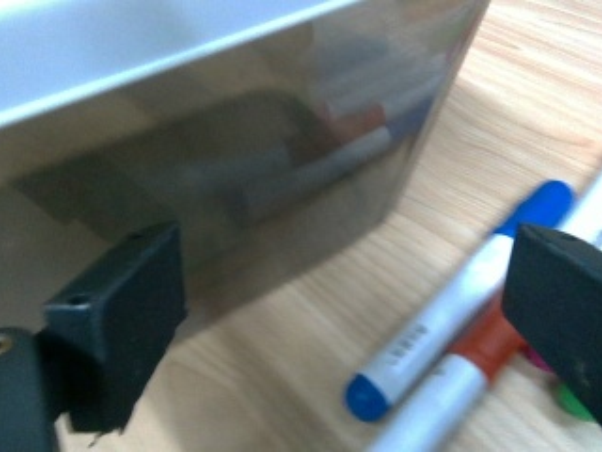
Tell me how far it is between the surface at x=343, y=129 and the surface at x=424, y=422. Reply in plain English. Answer: In the real scene, the surface at x=343, y=129 and the surface at x=424, y=422 are separated by 9.1 centimeters, point to point.
How far from the camera would you say the surface at x=576, y=196 is? Reply in plain English. Answer: In camera coordinates, the surface at x=576, y=196 has a depth of 19.1 centimeters.
So how far away from us is the surface at x=260, y=409 in this picture? Reply in plain English. Answer: The z-distance from the camera to the surface at x=260, y=409 is 13.8 centimeters.
How far back from the lens is the surface at x=172, y=285? Reply in plain English. Answer: The surface at x=172, y=285 appears at a camera distance of 8.5 centimeters.
depth from camera for the surface at x=495, y=253
Reply in plain English. Answer: The image puts the surface at x=495, y=253 at a depth of 15.7 centimeters.
What depth would a depth sensor at the camera report for the surface at x=424, y=422? Reply in plain English. Answer: From the viewpoint of this photo, the surface at x=424, y=422 is 12.2 centimeters away.
Estimate how far from the lens the surface at x=123, y=324 is. Reply in plain English. Answer: The distance from the camera to the surface at x=123, y=324 is 6.6 centimeters.
The surface at x=343, y=129 closer than 5 centimeters to the lens? Answer: Nope.
